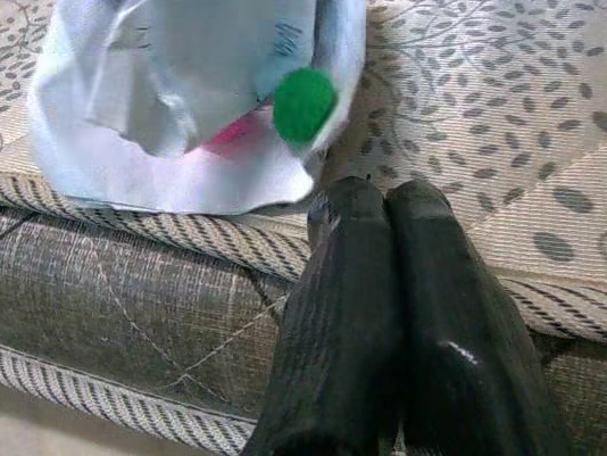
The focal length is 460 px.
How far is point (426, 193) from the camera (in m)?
0.093
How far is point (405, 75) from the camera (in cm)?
12.9
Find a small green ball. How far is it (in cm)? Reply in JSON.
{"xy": [306, 97], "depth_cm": 10.4}
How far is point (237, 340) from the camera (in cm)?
10.4
